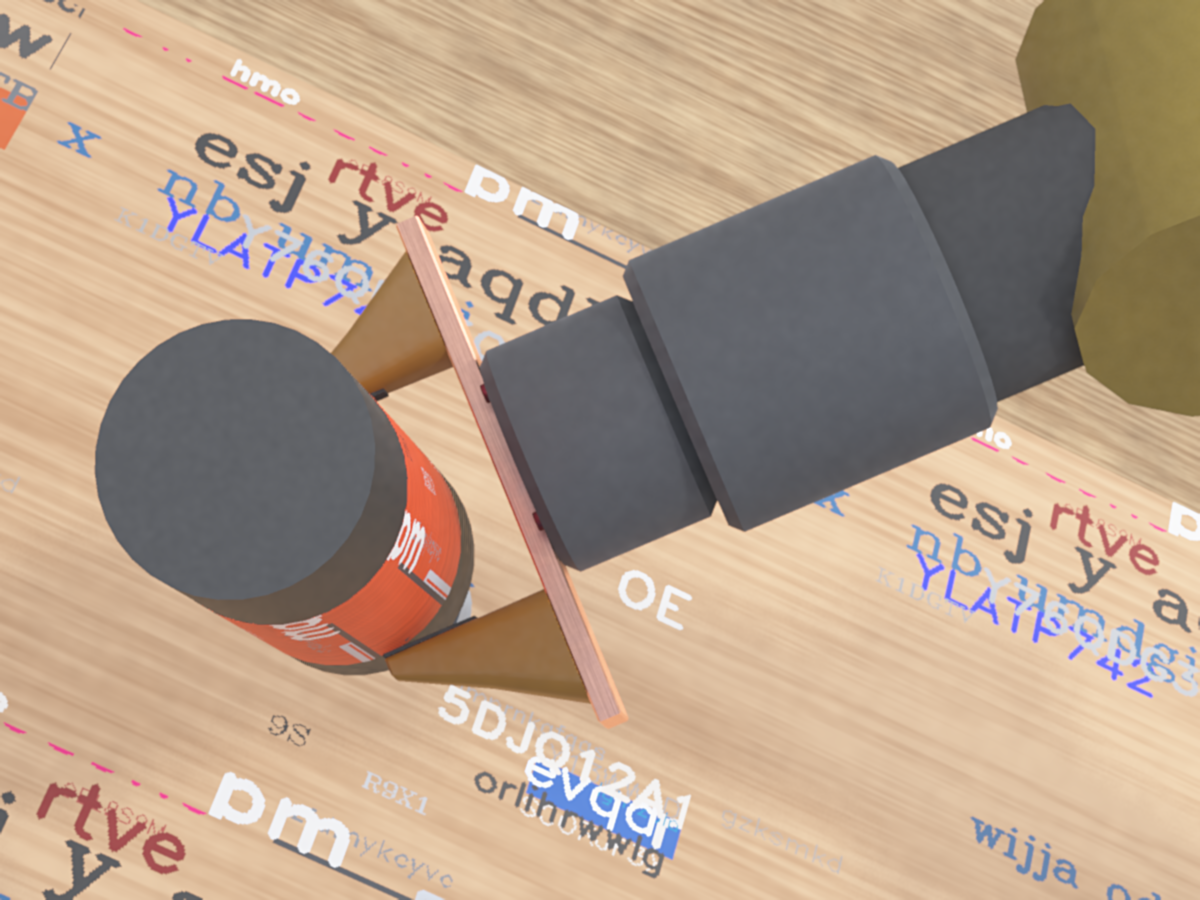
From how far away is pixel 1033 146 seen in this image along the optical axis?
751 mm

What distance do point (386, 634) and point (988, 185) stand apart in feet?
0.58

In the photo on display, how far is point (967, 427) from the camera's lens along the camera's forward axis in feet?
2.49

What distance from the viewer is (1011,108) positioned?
2776mm

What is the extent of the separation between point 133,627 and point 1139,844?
383 millimetres

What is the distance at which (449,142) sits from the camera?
2481 millimetres

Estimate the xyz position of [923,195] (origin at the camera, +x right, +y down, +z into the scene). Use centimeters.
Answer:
(7.7, -6.0, 75.2)

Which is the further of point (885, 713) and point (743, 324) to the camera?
point (885, 713)

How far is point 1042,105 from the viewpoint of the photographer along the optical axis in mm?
774

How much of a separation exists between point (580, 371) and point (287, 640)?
0.10 meters

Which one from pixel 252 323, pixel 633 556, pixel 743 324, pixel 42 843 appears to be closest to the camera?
pixel 252 323

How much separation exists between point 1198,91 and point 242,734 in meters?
0.44

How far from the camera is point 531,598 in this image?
30.02 inches

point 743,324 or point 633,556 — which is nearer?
point 743,324

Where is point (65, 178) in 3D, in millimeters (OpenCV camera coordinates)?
(-196, -100, 1165)

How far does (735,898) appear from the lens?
3.568 feet

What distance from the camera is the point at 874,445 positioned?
75.2 cm

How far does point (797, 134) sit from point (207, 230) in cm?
151.3

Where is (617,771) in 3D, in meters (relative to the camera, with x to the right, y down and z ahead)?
(0.006, 0.111, 1.100)

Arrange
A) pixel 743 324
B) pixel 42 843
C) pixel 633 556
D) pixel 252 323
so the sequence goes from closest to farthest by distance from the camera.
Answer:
1. pixel 252 323
2. pixel 743 324
3. pixel 42 843
4. pixel 633 556

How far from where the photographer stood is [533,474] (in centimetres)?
74.8

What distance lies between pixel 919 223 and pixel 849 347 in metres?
0.03

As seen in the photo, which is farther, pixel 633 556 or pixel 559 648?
pixel 633 556
